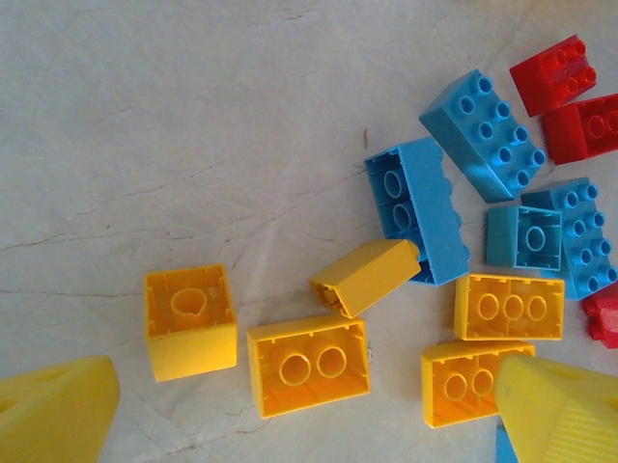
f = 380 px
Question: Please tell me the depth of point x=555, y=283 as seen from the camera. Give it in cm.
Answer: 19.7 centimetres

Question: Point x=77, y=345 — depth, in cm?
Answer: 14.7 centimetres

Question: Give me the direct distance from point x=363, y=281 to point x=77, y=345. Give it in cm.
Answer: 11.5 centimetres

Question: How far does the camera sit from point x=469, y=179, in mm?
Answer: 207 millimetres

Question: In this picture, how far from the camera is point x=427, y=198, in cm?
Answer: 16.3 centimetres

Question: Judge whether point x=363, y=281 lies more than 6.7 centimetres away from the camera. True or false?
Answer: true

